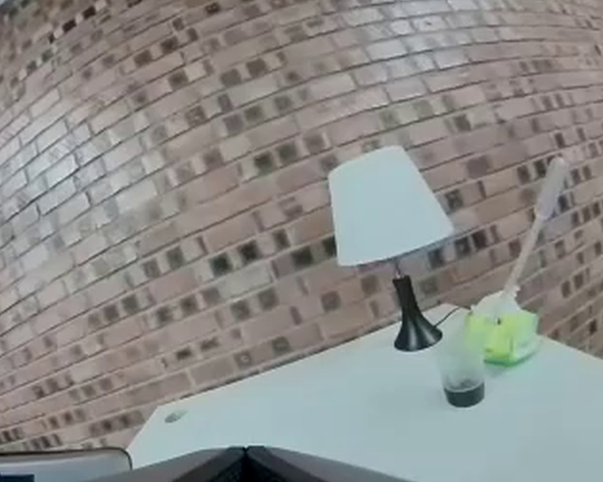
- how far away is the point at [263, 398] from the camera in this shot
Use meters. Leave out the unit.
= 0.512
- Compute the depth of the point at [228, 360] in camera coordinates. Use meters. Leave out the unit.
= 0.650
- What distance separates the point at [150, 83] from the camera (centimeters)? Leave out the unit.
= 67.1
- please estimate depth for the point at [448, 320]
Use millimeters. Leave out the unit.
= 586
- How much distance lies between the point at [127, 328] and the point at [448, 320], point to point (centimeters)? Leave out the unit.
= 76.9
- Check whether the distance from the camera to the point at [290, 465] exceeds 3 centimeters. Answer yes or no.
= yes
